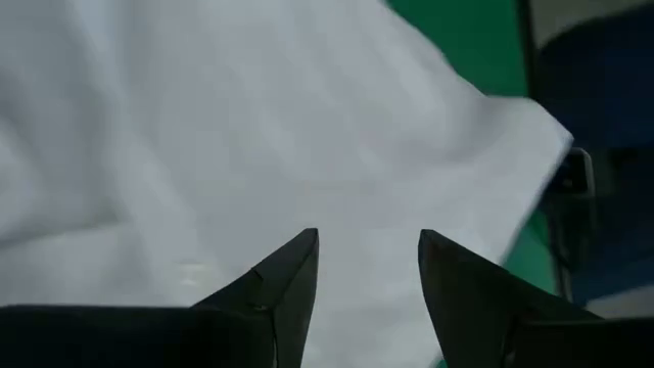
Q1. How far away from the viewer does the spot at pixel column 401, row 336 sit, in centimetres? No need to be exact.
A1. It's roughly 29 centimetres from the lens.

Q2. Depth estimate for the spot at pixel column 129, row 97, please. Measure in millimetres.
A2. Somewhere near 245 millimetres.

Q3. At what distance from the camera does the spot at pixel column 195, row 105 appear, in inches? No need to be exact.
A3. I'd say 10 inches.

